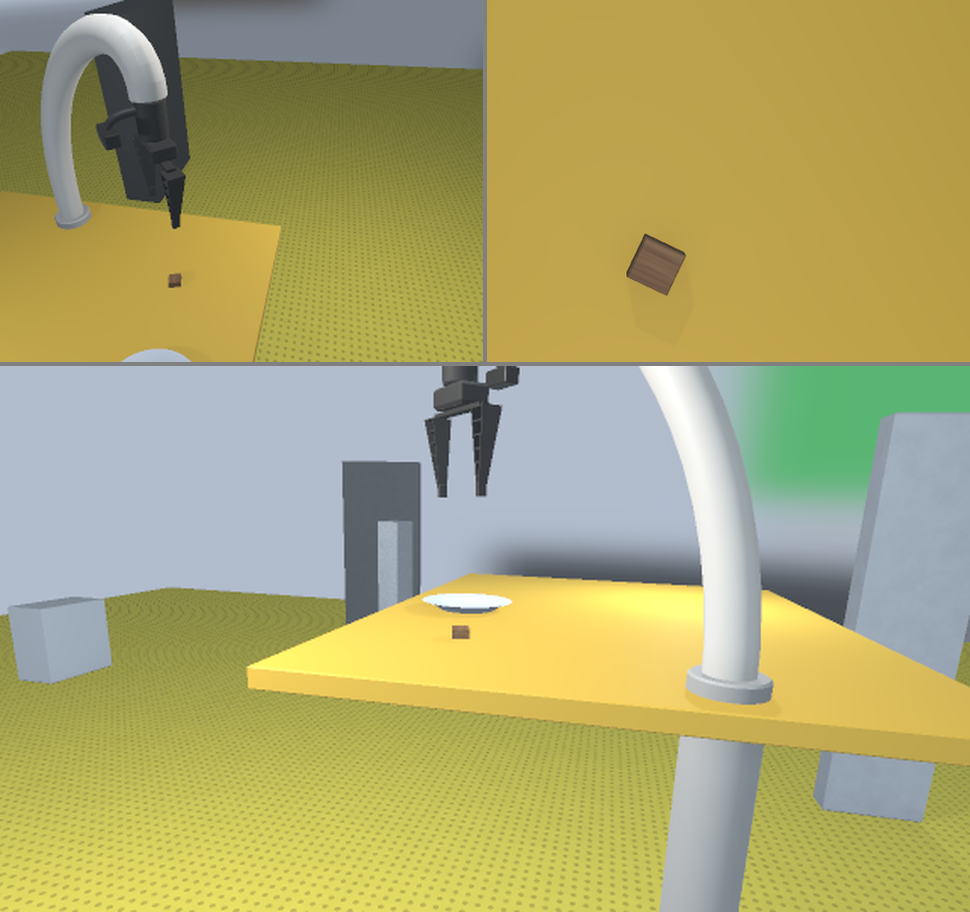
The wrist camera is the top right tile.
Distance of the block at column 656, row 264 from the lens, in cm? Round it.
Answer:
35
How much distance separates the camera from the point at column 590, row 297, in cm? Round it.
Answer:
36
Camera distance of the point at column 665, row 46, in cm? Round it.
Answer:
36
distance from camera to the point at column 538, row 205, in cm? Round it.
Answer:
35
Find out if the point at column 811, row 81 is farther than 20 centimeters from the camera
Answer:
Yes.
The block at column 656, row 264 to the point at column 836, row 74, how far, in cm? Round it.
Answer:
16
